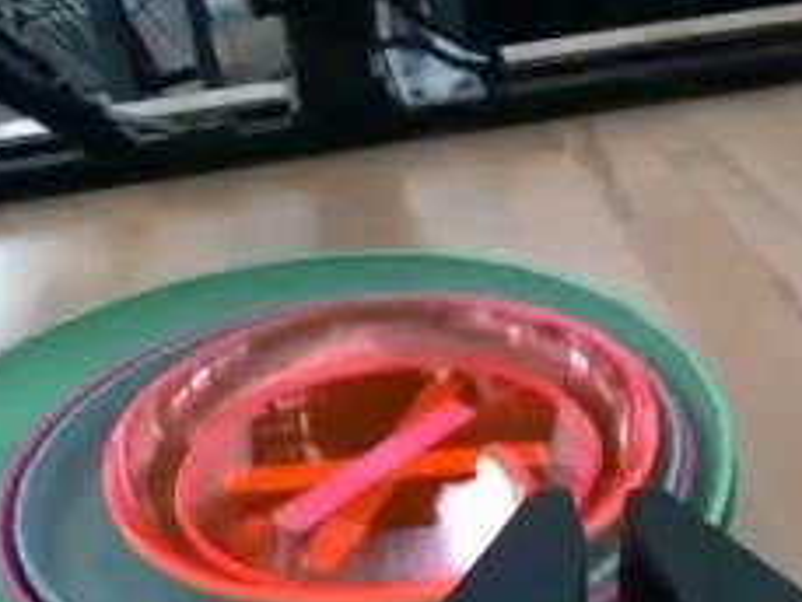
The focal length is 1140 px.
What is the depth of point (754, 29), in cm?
76.8
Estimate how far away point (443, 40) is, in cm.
75.4
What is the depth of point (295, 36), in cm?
66.1
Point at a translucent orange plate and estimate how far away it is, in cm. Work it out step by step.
Location: (330, 453)
Endpoints: (103, 455), (656, 455)
Span in pixels = 656 − 103 = 553 px
Real span ≈ 15.4 cm
Depth = focal length × real span ÷ span in pixels = 1140 × 15.4 ÷ 553 = 31.7 cm
